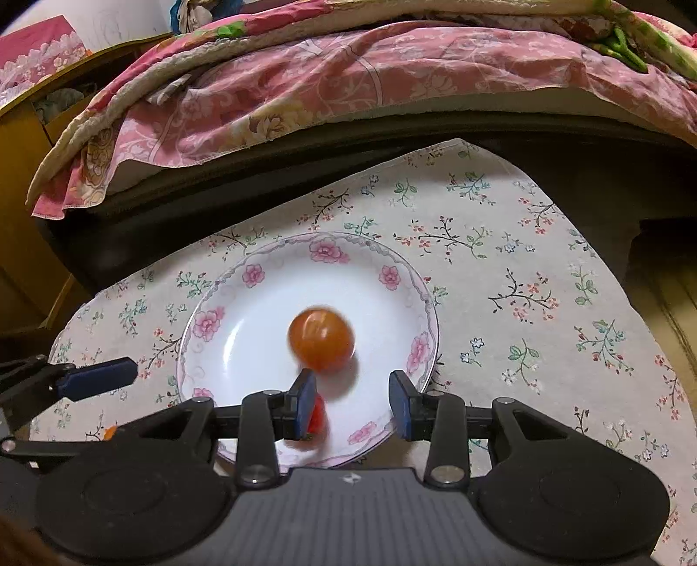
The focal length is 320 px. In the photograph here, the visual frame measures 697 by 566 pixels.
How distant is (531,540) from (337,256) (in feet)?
0.784

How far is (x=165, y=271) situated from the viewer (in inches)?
12.76

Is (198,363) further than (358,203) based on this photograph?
No

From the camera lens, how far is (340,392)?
20.5 cm

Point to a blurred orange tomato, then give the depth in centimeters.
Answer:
(321,345), 17.5 centimeters

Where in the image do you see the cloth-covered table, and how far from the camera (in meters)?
[523, 261], 0.244 meters

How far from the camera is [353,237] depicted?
0.250 meters

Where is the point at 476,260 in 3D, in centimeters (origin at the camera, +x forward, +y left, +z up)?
(25.7, -10.5, 3.5)

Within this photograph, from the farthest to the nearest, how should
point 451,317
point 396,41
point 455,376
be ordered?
point 396,41 > point 451,317 > point 455,376

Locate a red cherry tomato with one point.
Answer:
(317, 418)

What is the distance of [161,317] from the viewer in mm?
288

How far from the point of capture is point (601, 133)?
29.0 cm

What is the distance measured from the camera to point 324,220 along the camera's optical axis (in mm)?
322

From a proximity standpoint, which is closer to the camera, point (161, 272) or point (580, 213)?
point (161, 272)

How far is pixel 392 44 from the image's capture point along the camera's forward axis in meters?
0.251

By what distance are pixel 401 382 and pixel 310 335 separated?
2.77 inches

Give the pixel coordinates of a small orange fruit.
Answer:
(110, 431)

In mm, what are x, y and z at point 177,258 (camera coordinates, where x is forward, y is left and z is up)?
(329, 198, 50)

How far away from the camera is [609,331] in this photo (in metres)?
0.190

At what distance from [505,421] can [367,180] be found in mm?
290

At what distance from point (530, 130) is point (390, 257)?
0.845 feet
